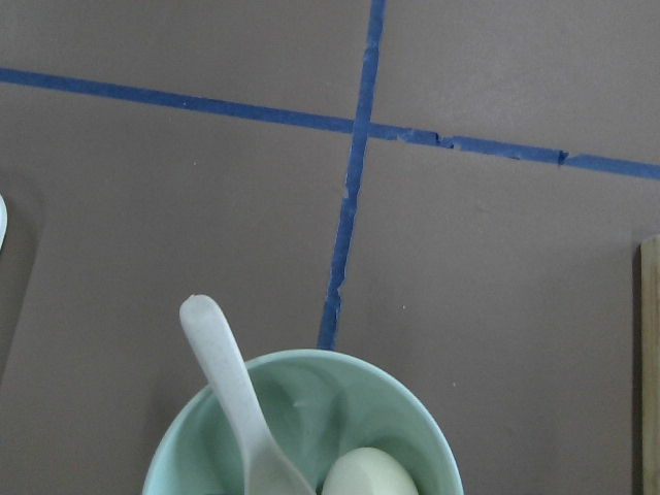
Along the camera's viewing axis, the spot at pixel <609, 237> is 28.8 cm out.
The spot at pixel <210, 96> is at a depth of 30.7 cm.
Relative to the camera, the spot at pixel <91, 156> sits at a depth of 29.7 cm.
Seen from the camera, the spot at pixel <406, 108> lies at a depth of 30.7 cm.
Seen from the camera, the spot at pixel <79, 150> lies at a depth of 29.8 cm.
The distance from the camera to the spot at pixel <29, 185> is 29.2 cm.
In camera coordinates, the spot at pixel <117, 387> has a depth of 26.4 cm.
